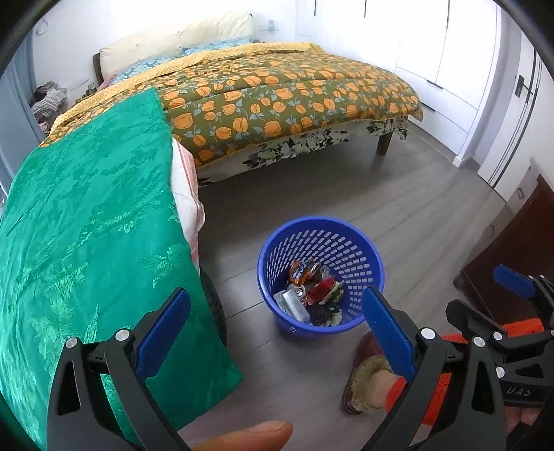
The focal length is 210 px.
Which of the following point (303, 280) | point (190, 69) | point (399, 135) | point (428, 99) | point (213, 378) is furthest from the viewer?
point (428, 99)

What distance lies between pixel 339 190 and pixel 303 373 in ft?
2.379

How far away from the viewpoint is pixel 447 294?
1.947 feet

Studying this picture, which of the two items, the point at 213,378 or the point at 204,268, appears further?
the point at 204,268

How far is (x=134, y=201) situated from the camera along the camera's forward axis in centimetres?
19.2

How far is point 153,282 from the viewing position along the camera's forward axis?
14.0 cm

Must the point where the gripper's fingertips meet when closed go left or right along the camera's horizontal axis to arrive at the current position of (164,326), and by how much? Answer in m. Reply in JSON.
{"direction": "left", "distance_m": 0.052}

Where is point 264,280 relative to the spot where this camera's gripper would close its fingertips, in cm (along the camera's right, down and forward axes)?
(-2.4, 5.2, 24.4)

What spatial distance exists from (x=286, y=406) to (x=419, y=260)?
684 mm

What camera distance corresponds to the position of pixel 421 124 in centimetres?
127.5

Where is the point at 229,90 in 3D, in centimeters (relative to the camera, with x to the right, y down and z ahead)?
(-13.6, -39.4, 48.6)

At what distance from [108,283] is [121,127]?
0.442 metres

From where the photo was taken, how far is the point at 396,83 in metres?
0.706

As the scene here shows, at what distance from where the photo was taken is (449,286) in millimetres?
610

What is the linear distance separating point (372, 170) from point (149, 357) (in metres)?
1.142

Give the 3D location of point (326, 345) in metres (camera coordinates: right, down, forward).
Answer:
(0.137, 0.322, 0.531)

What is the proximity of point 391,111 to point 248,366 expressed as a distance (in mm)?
1041

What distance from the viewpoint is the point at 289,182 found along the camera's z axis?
0.915 meters

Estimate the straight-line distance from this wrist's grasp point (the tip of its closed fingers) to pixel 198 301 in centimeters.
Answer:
7.0

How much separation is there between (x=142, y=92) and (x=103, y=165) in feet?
1.565

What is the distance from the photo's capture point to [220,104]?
0.473 metres

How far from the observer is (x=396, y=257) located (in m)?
0.696

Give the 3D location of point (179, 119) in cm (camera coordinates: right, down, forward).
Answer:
(-24.7, -28.0, 43.9)

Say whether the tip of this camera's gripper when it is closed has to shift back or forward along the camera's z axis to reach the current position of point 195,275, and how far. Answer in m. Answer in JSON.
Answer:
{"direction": "forward", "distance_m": 0.030}

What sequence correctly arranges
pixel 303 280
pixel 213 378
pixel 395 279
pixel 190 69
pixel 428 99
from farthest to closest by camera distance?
pixel 428 99
pixel 190 69
pixel 395 279
pixel 303 280
pixel 213 378

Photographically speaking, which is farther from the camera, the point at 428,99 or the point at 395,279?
the point at 428,99

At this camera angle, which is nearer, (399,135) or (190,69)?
(190,69)
